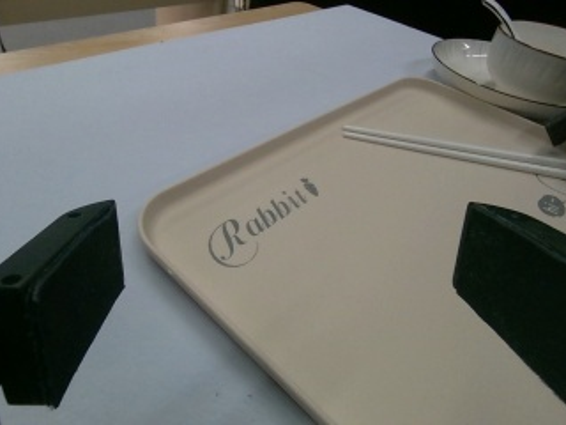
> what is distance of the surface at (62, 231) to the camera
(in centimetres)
~7.7 cm
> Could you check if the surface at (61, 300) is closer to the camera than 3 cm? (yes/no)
No
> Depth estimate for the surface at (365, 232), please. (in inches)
~9.9 in
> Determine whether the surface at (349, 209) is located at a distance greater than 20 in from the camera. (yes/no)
No
